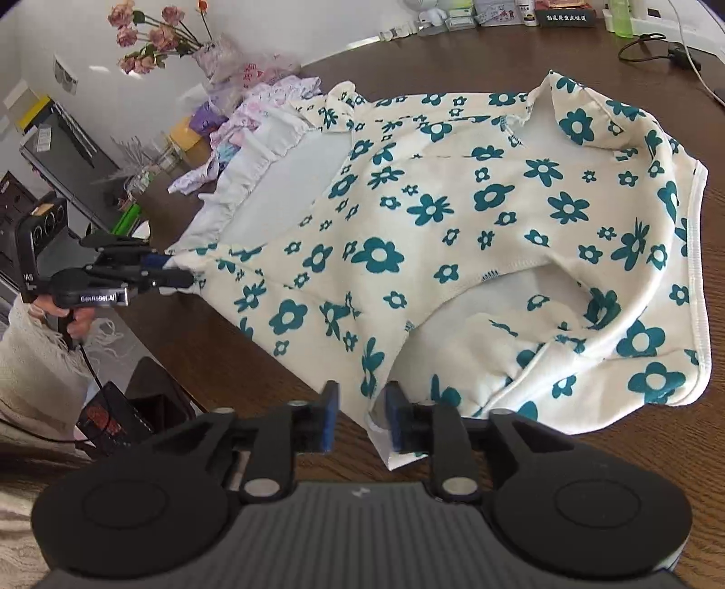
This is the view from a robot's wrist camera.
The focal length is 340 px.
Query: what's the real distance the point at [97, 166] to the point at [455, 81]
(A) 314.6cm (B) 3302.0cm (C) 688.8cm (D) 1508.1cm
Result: A
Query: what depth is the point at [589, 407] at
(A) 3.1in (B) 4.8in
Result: B
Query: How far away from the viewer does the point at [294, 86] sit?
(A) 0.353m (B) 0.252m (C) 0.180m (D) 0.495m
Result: D
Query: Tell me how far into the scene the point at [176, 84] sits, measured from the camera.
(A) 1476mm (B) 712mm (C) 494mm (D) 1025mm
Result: D
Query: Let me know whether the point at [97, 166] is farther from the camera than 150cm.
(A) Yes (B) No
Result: A
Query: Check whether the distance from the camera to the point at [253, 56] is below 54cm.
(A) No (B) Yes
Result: A
